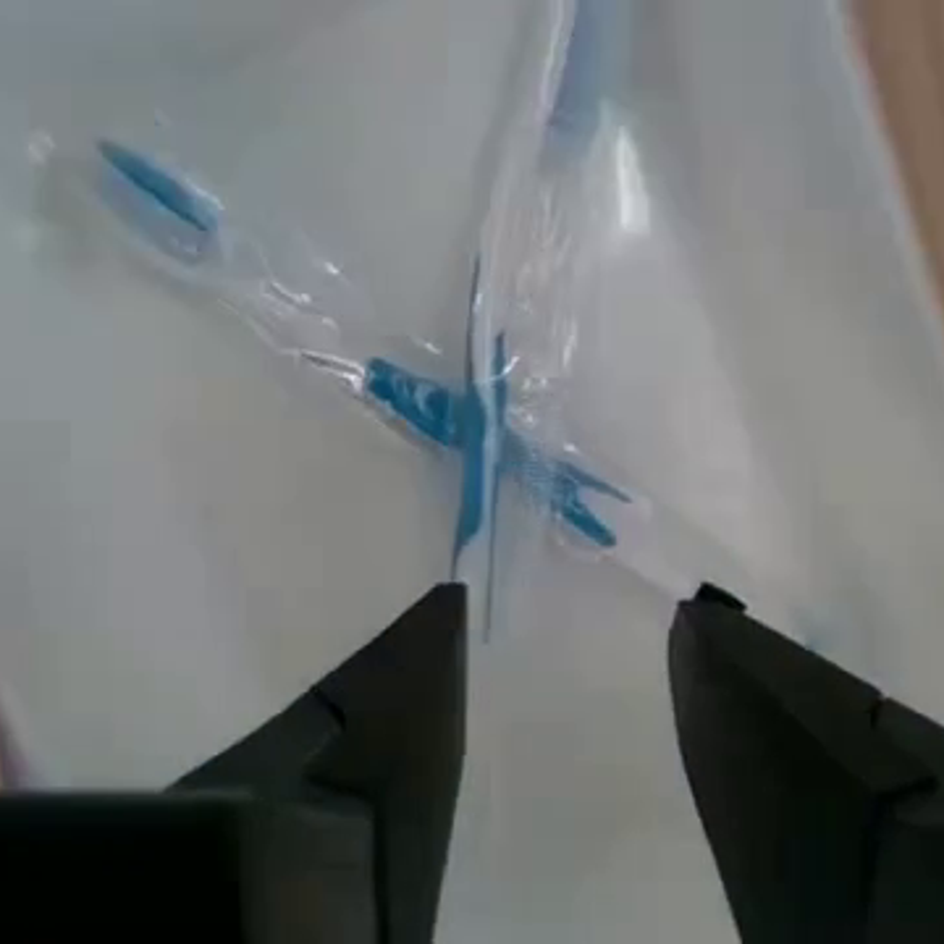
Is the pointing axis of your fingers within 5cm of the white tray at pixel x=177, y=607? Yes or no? no
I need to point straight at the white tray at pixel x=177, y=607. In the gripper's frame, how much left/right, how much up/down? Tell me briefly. The gripper should go 7.6cm to the left and 3.3cm down.
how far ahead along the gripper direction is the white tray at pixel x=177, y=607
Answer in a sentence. For the fingertips to be even with the white tray at pixel x=177, y=607, the arm must advance 6.2cm.
